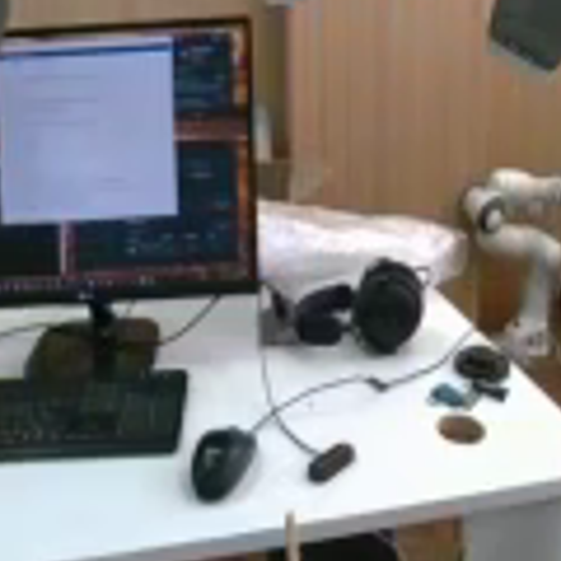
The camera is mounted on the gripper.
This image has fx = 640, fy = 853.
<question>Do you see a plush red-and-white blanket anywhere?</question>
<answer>No</answer>
